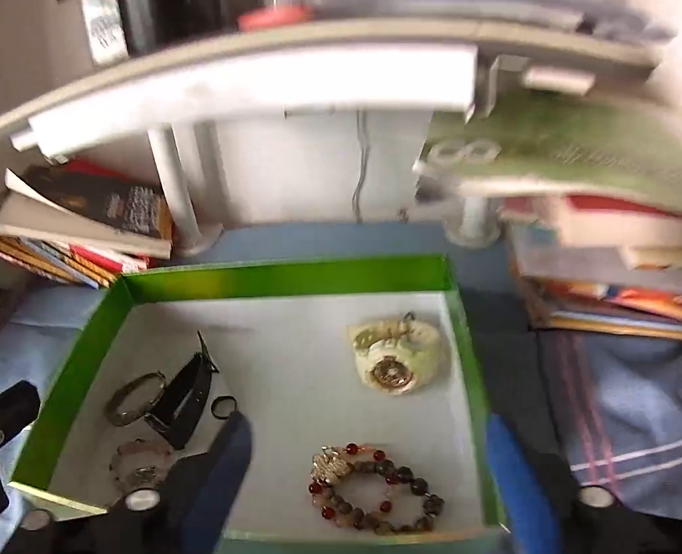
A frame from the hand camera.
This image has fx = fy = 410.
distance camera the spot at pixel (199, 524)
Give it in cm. 6.8 cm
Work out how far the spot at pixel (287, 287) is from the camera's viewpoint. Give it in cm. 31.8 cm
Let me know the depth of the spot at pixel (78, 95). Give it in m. 0.178 m
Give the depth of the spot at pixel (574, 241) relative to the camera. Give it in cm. 23.1 cm
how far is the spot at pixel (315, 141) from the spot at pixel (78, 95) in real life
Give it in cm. 32.3 cm
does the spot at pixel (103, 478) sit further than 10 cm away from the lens yes
